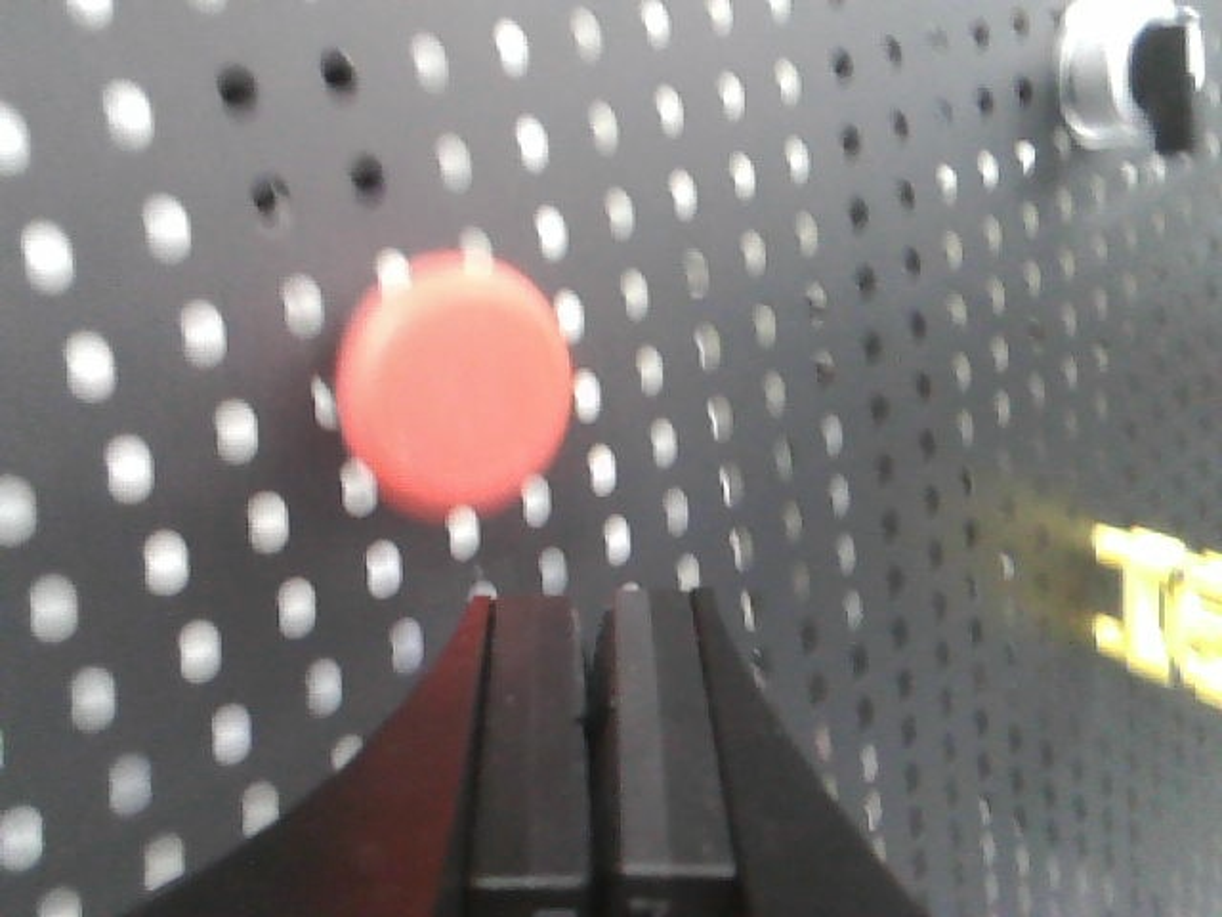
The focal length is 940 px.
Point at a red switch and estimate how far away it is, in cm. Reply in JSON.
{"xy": [455, 371], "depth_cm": 14.2}
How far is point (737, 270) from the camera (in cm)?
20.1
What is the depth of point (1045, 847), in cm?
30.5
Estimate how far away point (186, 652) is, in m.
0.153
